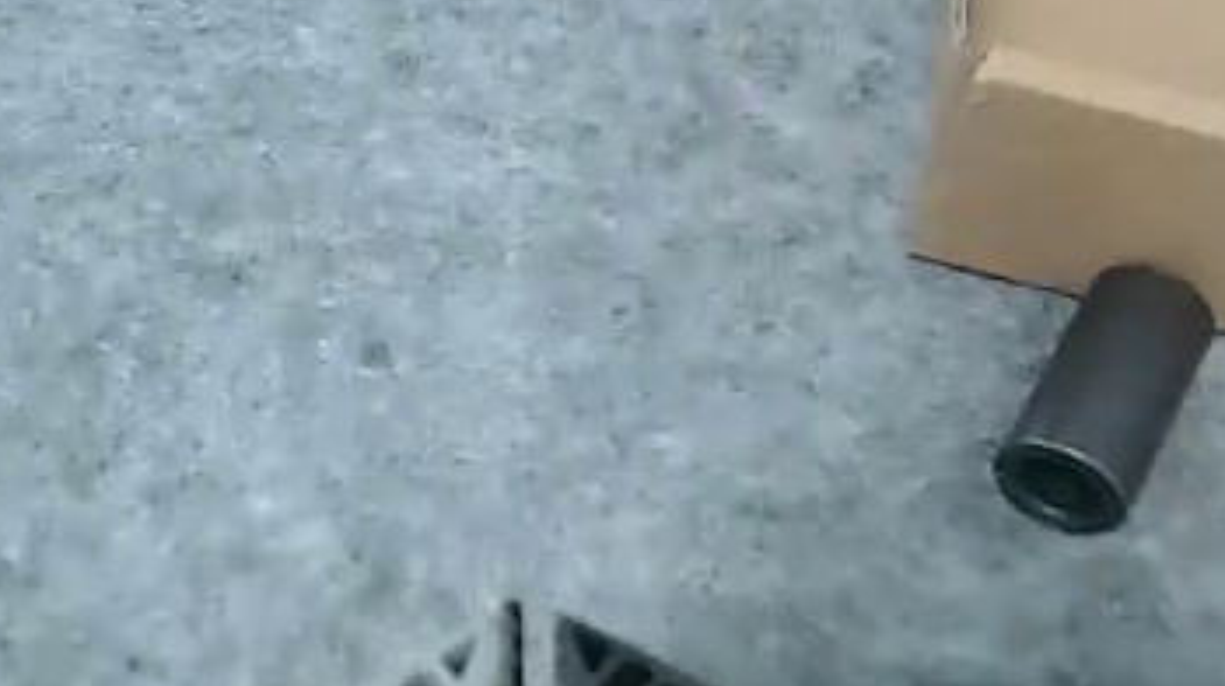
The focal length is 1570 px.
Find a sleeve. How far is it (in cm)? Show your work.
Pixel: (1100, 397)
Edge pixels: (1042, 523), (1167, 273)
Size in the image = √((1167 - 1042)² + (523 - 273)²) = 280 px
Actual size ≈ 3.7 cm
Depth = focal length × actual size / size in the image = 1570 × 3.7 / 280 = 20.7 cm
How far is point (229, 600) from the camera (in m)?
0.184
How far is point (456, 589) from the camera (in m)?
0.188
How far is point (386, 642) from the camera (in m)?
0.183
